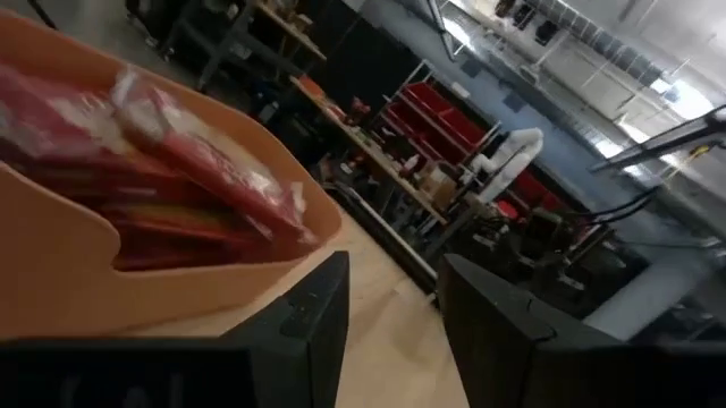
Query: depth of the spot at (439, 235)
Measure in m. Just the number.
Result: 3.21
Query: how far away is the basket wall @ (68, 272) from the camera in this shot
Measure in m. Just the number.
Result: 0.17
Query: Next: the bags @ (171, 160) or the spot at (664, 60), which is closer to the camera?
Result: bags @ (171, 160)
Query: If you measured from the camera, would the spot at (474, 304) or the spot at (357, 167) be closer?
Result: spot at (474, 304)
Query: Given 2 m, is the spot at (327, 19) nearer the camera than that? (yes/no)
Result: no
